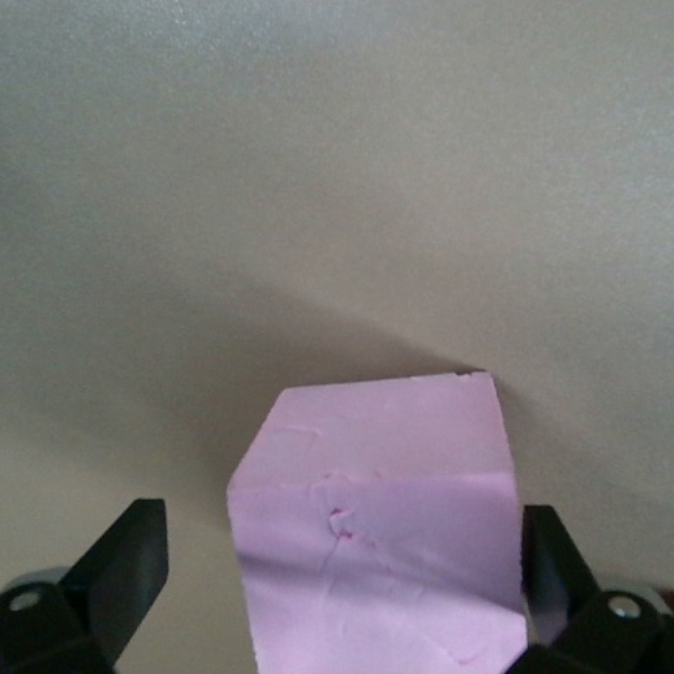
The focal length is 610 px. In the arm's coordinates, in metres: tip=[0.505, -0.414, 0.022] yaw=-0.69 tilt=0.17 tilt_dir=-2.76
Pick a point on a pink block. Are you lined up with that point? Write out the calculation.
Pink block: pixel (375, 526)
Where the gripper would land: (345, 535)
Offset right in the image ≈ 0.012 m
Offset up in the image ≈ 0.024 m
Image right, in the arm's axes = (cos(yaw), sin(yaw)) = (cos(-0.69), sin(-0.69)) = (0.771, -0.637)
Image up, in the arm's axes = (-sin(yaw), cos(yaw)) = (0.637, 0.771)
Move = offset right · image right + offset up · image up = 0.012 · (0.771, -0.637) + 0.024 · (0.637, 0.771) = (0.025, 0.011) m
New position = tip + move = (0.505, -0.414) + (0.025, 0.011) = (0.530, -0.403) m
Distance to move = √(0.025² + 0.011²) = 0.027 m
Lined up (within 0.02 m)? 0.027 ≥ 0.02, so no
